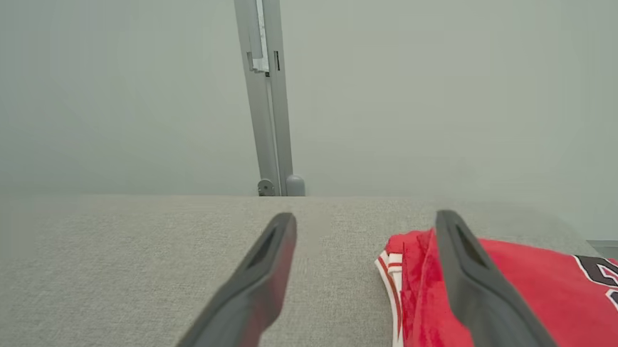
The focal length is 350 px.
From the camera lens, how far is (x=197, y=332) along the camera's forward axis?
0.224 feet

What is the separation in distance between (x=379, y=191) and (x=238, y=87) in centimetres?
36.9

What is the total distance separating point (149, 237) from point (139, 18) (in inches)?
18.33

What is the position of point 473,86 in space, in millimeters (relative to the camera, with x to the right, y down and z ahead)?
(325, -173, 668)

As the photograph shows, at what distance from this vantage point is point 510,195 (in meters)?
0.759

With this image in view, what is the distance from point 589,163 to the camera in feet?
2.320

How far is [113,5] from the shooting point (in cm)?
66.9

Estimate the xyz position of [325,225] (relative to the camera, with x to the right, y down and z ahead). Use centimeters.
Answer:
(2.0, 5.9, 39.9)

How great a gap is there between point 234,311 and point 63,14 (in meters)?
0.807

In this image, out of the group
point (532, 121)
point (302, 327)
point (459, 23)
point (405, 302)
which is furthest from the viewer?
point (532, 121)

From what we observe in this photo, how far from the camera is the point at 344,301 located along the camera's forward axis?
290 mm

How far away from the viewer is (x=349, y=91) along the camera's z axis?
0.702 meters

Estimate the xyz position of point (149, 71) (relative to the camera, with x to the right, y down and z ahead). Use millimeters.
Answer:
(-300, -194, 720)

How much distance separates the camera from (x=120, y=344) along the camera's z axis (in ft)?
0.880

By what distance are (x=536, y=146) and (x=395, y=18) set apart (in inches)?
15.87

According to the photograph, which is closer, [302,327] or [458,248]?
[458,248]

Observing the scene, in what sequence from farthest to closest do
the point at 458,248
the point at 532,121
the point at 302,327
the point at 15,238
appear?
the point at 532,121 > the point at 15,238 > the point at 302,327 > the point at 458,248

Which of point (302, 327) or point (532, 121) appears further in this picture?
point (532, 121)

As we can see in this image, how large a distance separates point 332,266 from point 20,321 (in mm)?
256

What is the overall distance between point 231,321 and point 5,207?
54.8 cm

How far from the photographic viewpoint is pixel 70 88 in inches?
29.54

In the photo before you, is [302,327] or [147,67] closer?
[302,327]

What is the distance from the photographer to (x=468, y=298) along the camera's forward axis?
7.8 centimetres
